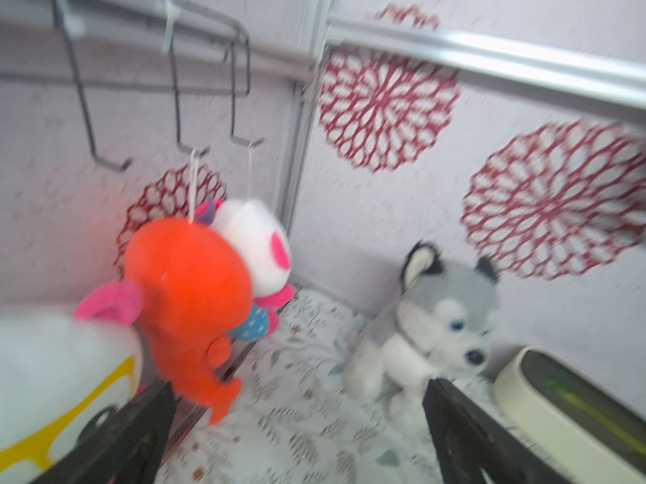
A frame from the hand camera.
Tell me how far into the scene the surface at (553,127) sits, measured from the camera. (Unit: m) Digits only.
0.336
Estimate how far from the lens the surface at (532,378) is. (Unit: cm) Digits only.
37.2
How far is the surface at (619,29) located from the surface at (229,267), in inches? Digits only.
16.6
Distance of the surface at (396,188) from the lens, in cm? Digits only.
42.4
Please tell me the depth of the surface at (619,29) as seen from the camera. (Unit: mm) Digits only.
274
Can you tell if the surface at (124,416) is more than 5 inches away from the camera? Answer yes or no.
No
